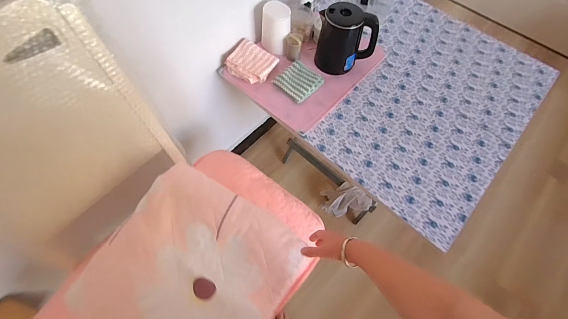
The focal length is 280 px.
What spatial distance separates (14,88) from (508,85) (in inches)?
52.21

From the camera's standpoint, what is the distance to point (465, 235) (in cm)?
147.6

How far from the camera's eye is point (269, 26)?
0.89 m

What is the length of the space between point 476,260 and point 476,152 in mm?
949

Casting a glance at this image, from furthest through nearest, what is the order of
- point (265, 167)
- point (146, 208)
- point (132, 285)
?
point (265, 167), point (146, 208), point (132, 285)

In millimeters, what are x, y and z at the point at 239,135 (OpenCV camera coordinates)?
(-217, -120, 1392)

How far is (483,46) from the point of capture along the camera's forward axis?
3.488ft

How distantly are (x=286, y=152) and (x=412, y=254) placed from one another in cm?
80.9

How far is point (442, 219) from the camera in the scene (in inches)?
27.73

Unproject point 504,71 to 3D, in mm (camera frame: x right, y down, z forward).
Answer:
(783, -313, 1002)

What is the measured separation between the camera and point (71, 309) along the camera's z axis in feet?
1.86

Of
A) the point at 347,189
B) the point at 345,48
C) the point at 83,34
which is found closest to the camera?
the point at 83,34

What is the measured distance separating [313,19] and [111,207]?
0.92m

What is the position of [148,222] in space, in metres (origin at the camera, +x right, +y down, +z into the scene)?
(-0.293, 0.137, 0.610)

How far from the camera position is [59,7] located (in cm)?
45.7

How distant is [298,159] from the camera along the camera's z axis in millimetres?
1423

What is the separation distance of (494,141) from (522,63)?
0.42 meters

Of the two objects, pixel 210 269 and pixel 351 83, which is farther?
pixel 351 83

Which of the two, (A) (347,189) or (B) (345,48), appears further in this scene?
(A) (347,189)

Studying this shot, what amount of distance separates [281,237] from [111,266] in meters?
0.35

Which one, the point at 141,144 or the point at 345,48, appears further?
the point at 345,48

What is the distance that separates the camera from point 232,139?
1.37 metres

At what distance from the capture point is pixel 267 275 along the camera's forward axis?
61.0 cm
